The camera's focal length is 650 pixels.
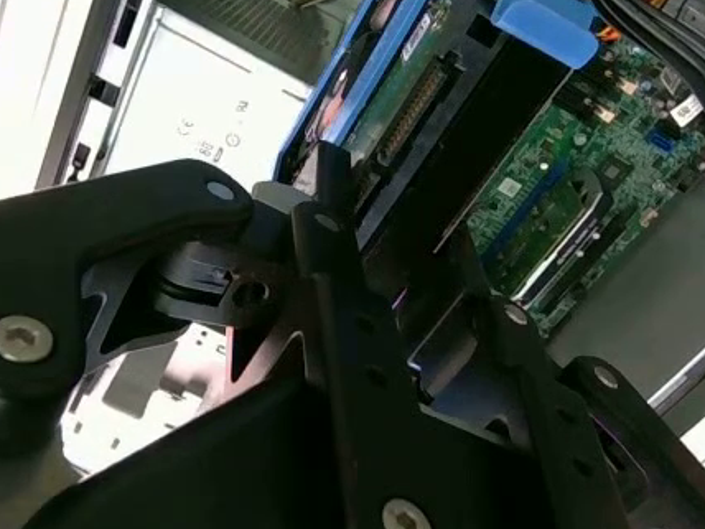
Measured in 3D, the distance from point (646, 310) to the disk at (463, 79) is 34.8cm.
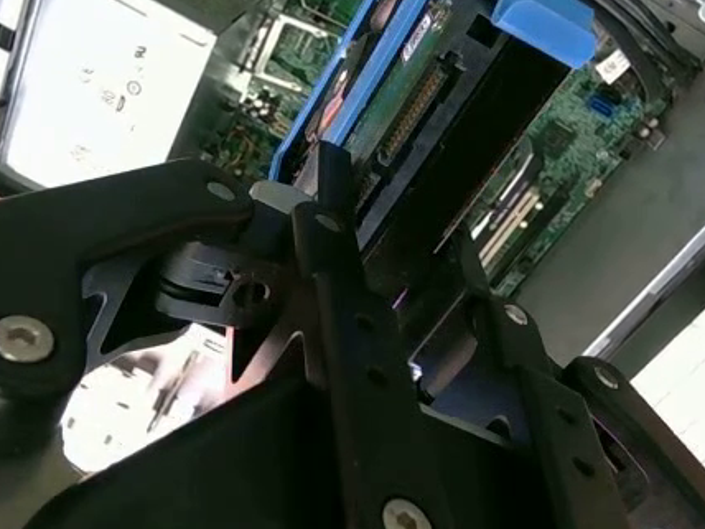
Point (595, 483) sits 8.4cm from the camera.
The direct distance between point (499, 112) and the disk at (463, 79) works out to 1.0cm.
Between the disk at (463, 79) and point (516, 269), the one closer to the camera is the disk at (463, 79).
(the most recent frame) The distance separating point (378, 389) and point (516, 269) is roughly 42.2cm.
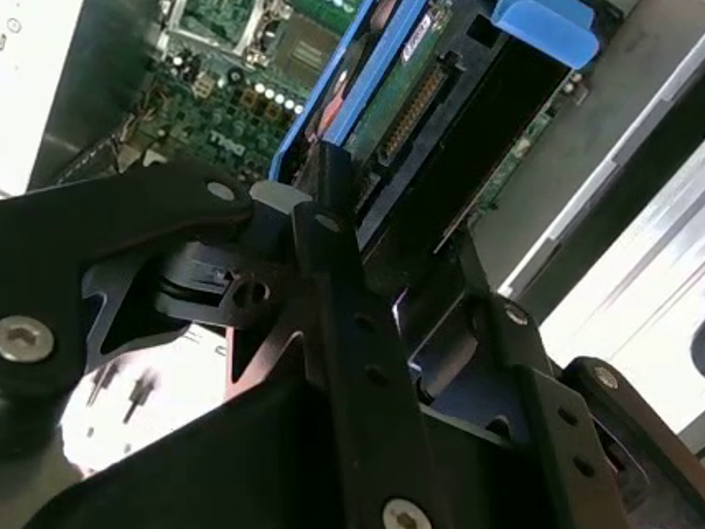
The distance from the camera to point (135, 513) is 6.0cm.
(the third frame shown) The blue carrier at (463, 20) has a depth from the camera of 12.9cm.
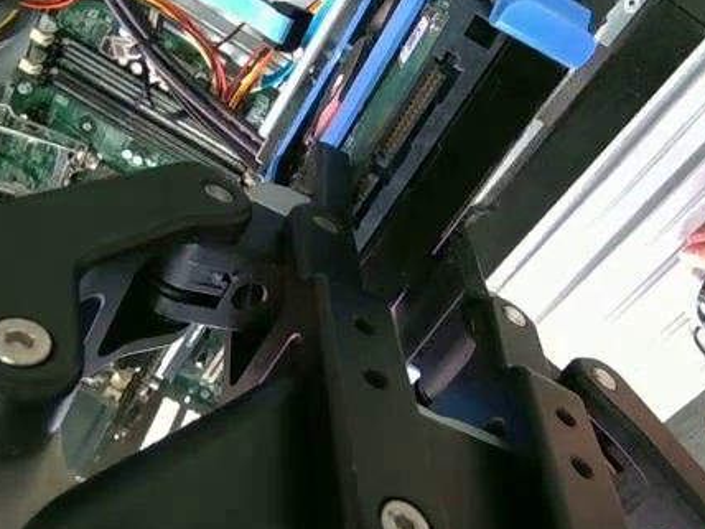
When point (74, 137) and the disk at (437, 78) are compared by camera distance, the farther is point (74, 137).
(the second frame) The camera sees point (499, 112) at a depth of 12.9cm.
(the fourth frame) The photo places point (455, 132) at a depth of 13.1cm.
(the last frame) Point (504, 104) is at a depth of 12.8cm.
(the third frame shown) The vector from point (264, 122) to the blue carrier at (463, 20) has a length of 33.0cm.
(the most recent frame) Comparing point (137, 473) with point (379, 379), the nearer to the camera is point (137, 473).
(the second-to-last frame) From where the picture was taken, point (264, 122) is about 44.4cm away.
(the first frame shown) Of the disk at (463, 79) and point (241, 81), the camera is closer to the disk at (463, 79).
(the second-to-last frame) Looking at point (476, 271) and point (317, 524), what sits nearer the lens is point (317, 524).
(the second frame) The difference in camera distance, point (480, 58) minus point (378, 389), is 4.7cm.
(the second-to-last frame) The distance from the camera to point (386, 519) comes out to 6.4cm.
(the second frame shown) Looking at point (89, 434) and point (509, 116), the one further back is point (89, 434).
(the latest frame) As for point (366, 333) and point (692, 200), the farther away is point (692, 200).
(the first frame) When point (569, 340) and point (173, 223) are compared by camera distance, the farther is point (569, 340).
